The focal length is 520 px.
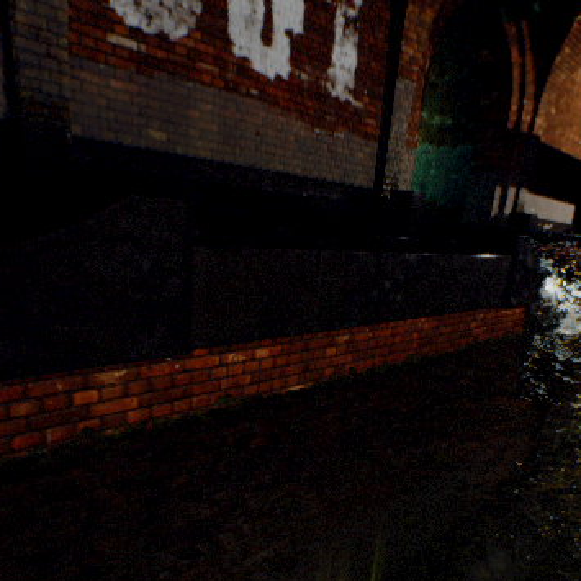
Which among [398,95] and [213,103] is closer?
[213,103]

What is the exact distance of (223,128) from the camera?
6375mm

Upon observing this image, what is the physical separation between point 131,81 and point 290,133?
83.2 inches

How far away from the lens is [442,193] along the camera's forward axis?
42.8ft

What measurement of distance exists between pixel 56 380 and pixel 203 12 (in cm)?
442

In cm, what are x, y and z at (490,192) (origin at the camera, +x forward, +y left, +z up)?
(1143, -434, 201)

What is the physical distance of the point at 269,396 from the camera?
429 centimetres

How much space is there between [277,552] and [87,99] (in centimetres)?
455

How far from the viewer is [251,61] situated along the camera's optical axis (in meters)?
6.51

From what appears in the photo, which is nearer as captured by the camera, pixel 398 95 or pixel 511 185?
pixel 398 95

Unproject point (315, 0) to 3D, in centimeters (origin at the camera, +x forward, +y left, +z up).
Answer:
(703, -35, 339)

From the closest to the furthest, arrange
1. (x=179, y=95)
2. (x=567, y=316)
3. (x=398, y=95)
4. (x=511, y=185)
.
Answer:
(x=179, y=95) → (x=398, y=95) → (x=567, y=316) → (x=511, y=185)

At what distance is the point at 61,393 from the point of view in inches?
124

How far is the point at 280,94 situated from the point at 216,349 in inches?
161

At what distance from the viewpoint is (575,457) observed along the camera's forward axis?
11092 mm

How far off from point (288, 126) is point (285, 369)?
12.2ft

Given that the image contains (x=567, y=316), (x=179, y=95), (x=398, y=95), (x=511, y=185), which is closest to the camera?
(x=179, y=95)

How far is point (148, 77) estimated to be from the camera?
18.7 ft

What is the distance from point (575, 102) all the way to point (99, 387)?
13949mm

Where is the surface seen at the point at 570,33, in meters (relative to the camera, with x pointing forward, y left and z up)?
(10.49, -5.38, 4.76)

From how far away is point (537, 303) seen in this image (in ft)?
28.7

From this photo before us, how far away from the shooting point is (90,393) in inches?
128

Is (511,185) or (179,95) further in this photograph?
(511,185)
